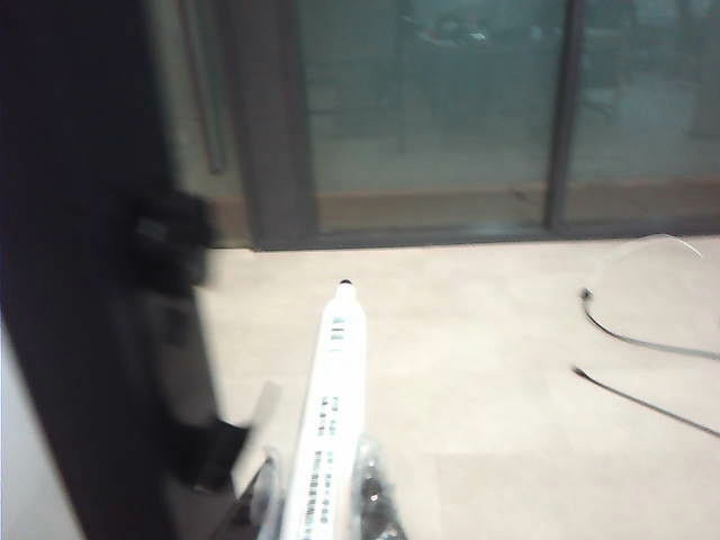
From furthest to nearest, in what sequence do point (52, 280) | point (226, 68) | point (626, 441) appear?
point (226, 68) > point (626, 441) > point (52, 280)

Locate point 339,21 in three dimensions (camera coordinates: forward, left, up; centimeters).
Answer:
(188.6, 10.0, 90.5)

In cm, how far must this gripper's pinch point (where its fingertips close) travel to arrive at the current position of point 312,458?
0.7

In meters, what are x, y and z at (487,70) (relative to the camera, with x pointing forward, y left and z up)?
(1.973, -0.466, 0.761)

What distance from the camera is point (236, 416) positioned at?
135.3 centimetres

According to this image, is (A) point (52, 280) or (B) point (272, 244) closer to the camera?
(A) point (52, 280)

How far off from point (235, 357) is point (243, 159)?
0.85 meters

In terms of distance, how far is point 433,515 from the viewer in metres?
1.05

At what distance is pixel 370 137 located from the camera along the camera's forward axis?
2.08 meters

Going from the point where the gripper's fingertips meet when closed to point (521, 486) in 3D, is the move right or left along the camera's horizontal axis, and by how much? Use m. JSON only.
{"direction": "right", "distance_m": 0.344}

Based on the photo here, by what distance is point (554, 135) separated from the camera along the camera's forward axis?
2081 millimetres

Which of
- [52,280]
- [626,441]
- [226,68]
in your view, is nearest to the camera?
[52,280]

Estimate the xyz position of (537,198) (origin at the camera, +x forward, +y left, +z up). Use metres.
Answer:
(2.216, -0.738, 0.302)

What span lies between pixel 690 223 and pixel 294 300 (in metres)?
1.75

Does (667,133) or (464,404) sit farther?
(667,133)

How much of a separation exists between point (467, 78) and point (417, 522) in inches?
62.71

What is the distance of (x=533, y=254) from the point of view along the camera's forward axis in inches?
86.28

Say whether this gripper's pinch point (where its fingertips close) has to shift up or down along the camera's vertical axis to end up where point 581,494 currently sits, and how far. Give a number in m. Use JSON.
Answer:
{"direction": "down", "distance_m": 0.441}

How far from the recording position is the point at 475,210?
2.24 meters

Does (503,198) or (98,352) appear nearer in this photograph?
(98,352)

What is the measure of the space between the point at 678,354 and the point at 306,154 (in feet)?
4.79

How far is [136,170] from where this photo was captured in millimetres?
99

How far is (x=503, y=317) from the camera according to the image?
1.74 meters

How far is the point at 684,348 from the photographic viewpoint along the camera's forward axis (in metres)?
1.55

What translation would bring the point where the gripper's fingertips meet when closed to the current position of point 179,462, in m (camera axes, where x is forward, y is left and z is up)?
(0.021, 0.034, -0.007)

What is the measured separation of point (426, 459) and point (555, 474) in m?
0.28

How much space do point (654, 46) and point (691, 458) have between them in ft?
4.99
